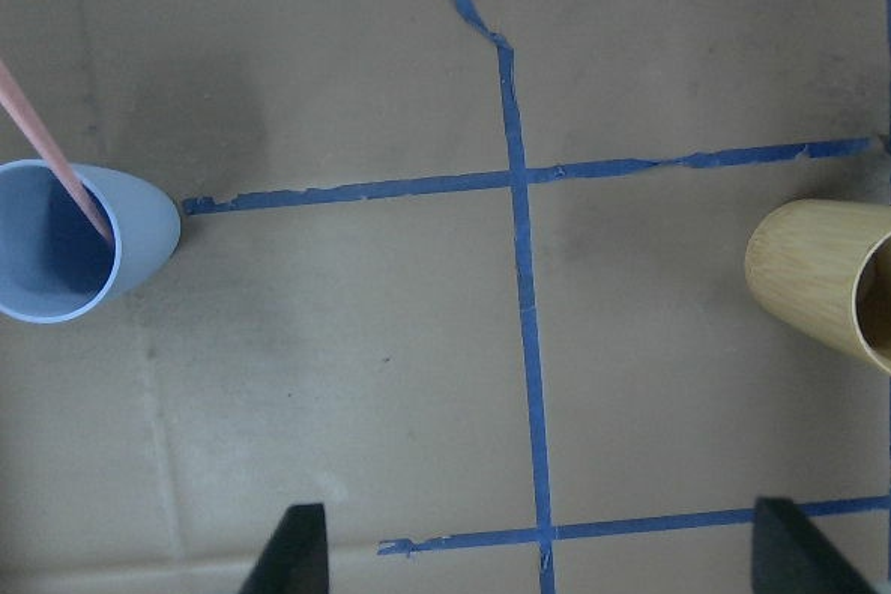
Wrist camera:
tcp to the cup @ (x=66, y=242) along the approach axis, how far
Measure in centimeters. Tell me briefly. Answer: To be level with the cup @ (x=66, y=242), the gripper must still advance 24.4 centimeters.
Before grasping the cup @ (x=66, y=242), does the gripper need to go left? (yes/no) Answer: Yes.
